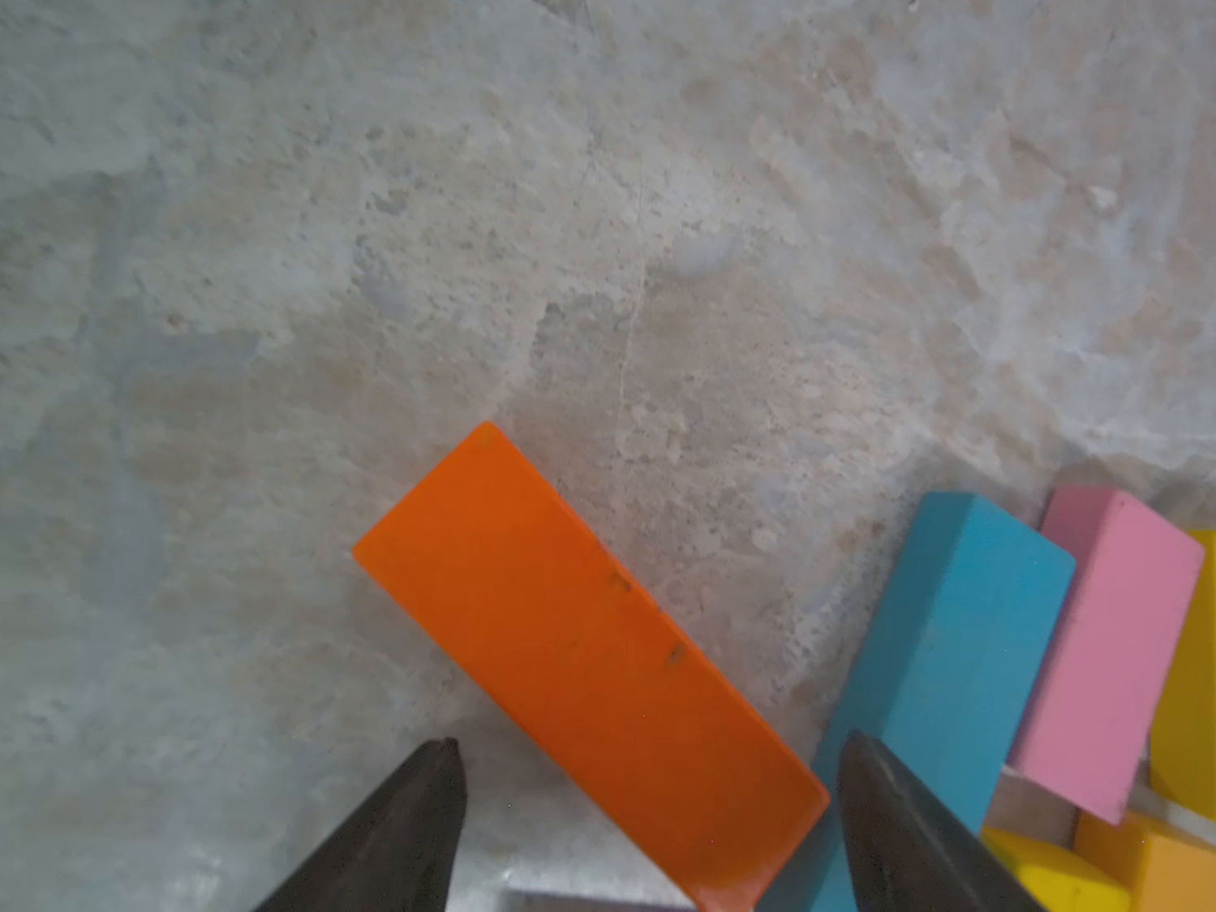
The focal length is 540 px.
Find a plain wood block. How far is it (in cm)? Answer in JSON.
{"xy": [1062, 879], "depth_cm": 10.8}
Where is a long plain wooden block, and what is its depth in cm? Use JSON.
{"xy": [1084, 731], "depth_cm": 11.0}
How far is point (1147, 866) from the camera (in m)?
0.112
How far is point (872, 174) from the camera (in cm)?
11.5
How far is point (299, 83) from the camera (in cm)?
9.2
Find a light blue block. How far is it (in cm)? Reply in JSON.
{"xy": [938, 686], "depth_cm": 10.3}
